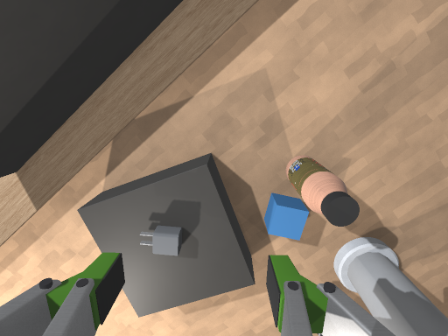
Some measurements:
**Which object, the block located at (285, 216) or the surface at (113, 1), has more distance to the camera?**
The surface at (113, 1) sits farther back.

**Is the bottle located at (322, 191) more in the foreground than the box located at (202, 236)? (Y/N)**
Y

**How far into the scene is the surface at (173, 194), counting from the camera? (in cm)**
The depth is 29.5 cm.

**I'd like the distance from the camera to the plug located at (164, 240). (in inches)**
Somewhere near 11.3 in.

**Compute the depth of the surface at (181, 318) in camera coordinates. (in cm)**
The camera is 42.7 cm from the surface at (181, 318).

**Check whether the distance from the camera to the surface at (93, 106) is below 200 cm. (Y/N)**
Y

